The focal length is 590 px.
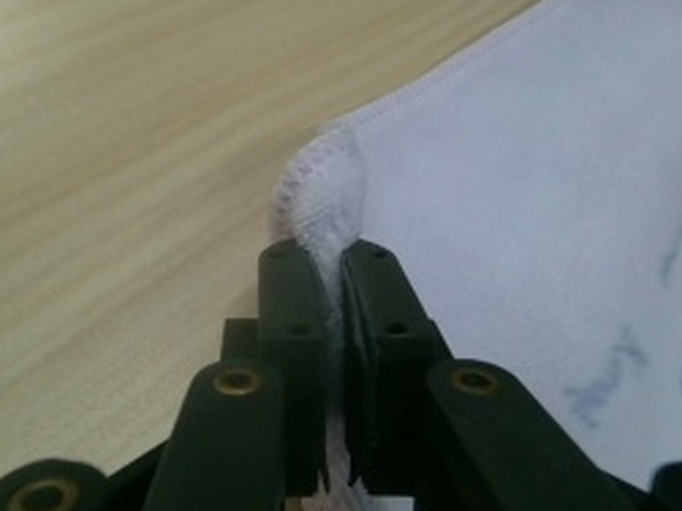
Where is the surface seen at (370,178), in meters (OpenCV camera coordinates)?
(0.006, -0.018, 0.135)

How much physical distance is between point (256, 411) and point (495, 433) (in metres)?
0.026

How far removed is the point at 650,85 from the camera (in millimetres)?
199

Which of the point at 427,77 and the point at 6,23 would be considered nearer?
the point at 6,23

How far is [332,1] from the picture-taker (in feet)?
0.580

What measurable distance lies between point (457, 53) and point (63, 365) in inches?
5.61

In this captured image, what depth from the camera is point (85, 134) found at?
0.126 meters

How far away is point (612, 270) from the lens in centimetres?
14.5

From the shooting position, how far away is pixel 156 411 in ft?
0.336

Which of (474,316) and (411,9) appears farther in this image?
(411,9)

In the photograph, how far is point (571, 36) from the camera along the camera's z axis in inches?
7.89

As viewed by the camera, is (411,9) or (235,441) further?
(411,9)

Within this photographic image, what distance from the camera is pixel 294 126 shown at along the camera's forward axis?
0.481 ft

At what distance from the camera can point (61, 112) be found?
0.127 m

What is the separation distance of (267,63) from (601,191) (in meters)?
0.095

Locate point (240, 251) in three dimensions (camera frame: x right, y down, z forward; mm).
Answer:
(-21, -1, 120)

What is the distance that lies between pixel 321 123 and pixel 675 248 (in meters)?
0.096
